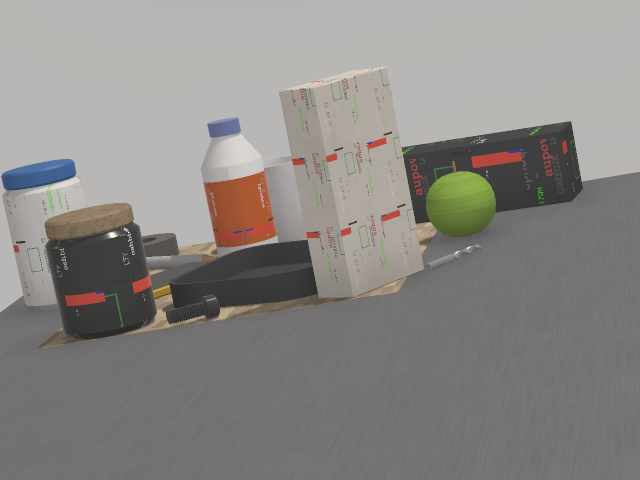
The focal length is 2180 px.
If you stretched a string from the spot at pixel (173, 245) straight to the box at (352, 182), how long would it be? -> 1.4 feet.
How far does the tray at (250, 266) sit from the spot at pixel (554, 234)? -> 0.9 feet.
Estimate depth: the tray at (250, 266). -> 6.4 feet.
